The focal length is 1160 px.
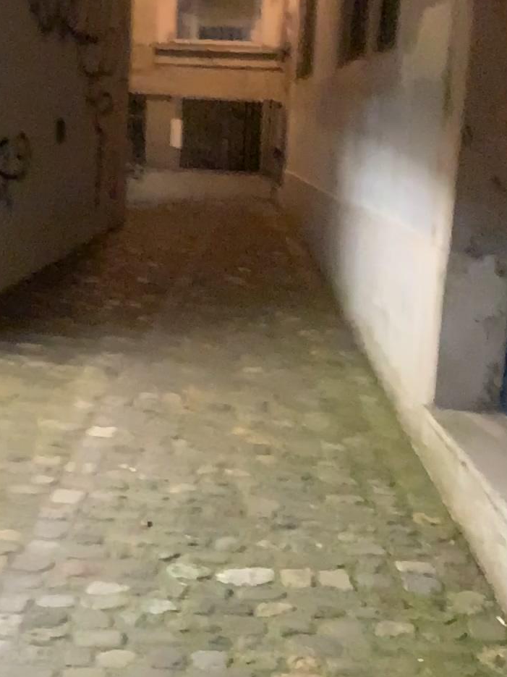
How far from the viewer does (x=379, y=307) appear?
4.29 metres

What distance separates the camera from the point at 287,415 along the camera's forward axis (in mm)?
3792

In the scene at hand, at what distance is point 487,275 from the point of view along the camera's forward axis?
3375 millimetres

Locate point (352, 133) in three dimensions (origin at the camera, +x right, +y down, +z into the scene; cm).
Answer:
(43, -88, 503)

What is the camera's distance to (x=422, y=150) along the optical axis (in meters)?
3.70

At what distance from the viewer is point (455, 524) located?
3.02 m

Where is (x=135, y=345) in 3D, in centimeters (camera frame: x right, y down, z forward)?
(-46, 3, 453)

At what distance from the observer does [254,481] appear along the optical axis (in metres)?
3.24

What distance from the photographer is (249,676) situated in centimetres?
228

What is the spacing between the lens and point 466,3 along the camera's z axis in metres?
3.27

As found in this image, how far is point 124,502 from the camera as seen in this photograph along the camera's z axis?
3050 millimetres
